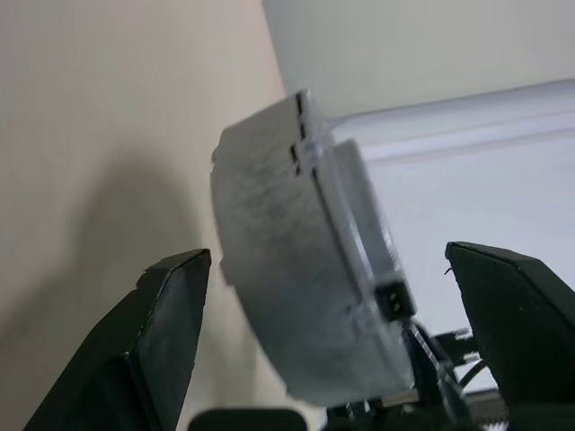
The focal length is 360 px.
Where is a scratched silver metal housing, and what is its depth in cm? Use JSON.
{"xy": [308, 247], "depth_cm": 8.9}
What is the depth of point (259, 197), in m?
0.096
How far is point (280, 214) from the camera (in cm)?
9.2
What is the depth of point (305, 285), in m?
0.090
